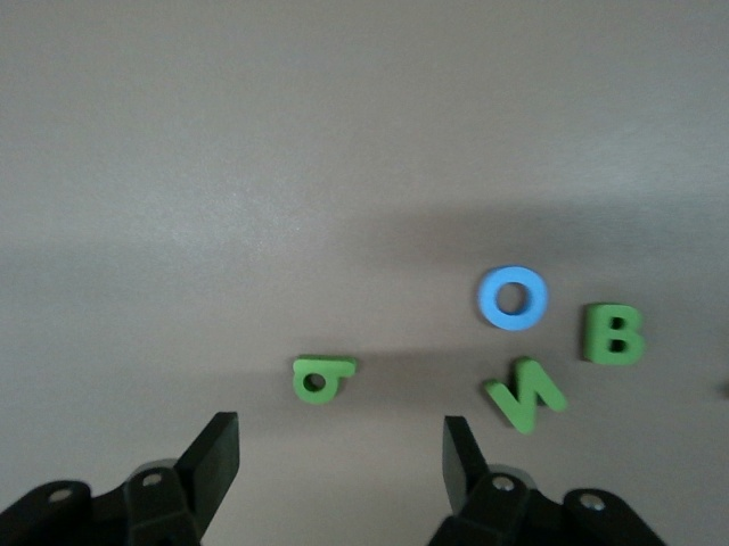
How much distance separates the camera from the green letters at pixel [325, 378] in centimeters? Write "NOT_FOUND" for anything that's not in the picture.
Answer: 23.3
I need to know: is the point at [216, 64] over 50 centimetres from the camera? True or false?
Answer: False
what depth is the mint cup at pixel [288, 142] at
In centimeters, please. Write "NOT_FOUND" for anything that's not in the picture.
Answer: NOT_FOUND
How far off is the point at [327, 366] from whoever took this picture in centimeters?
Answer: 23.2
